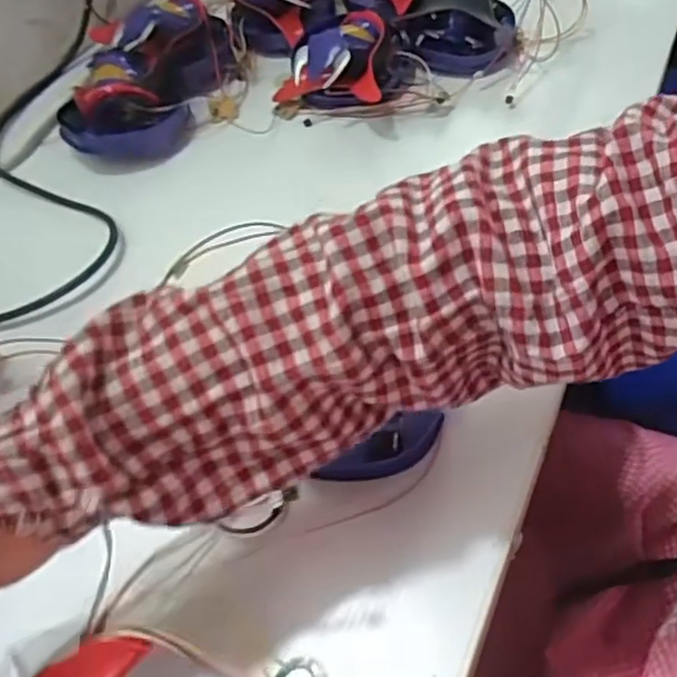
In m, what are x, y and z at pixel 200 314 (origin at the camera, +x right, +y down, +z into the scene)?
(-0.054, -0.012, 0.302)

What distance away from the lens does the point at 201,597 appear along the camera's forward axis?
1.339 feet

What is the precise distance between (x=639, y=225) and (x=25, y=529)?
0.857ft

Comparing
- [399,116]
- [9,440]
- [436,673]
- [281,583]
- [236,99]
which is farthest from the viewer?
[236,99]

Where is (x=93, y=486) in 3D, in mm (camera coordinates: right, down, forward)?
(-89, 54, 292)

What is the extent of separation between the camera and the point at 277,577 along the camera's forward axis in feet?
1.33

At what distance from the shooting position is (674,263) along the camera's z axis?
0.24 meters

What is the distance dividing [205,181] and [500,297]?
0.41 meters

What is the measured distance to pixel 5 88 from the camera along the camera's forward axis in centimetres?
71.2

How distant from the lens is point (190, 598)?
40.9 cm

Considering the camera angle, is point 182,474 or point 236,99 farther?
point 236,99

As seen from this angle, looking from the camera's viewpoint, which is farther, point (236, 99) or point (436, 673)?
point (236, 99)

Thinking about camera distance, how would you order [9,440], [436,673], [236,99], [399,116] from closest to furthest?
[9,440] < [436,673] < [399,116] < [236,99]

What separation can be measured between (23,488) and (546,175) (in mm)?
236

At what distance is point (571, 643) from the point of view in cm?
52.9

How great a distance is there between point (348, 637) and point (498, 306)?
21.0 cm

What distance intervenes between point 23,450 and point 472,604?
230 mm

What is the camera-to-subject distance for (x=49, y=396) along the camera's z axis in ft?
0.97

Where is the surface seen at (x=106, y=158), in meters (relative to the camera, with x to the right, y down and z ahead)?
(-0.191, -0.159, 0.627)

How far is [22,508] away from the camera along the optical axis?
295mm

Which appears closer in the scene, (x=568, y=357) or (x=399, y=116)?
(x=568, y=357)

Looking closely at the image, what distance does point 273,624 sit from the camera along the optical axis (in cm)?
39.3

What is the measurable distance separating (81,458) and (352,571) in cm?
17.3
